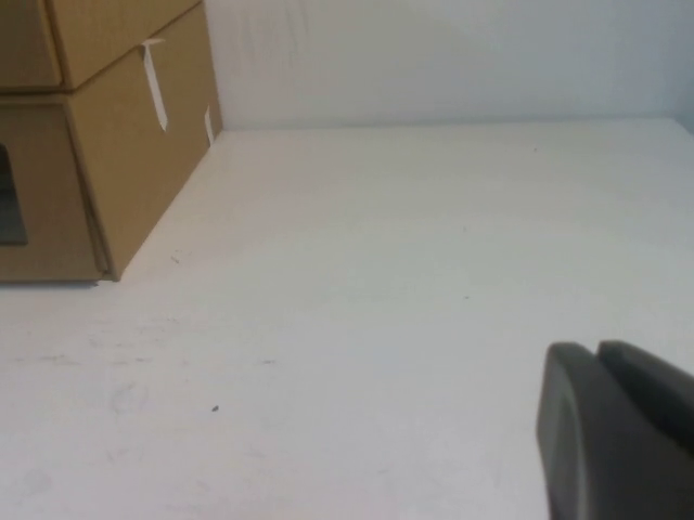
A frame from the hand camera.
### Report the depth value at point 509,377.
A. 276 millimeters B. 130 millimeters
A

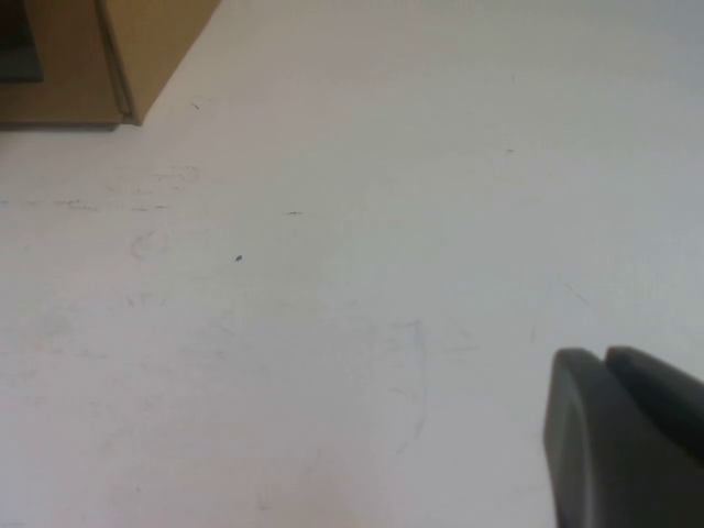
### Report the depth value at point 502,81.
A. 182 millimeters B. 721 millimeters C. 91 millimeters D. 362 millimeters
D

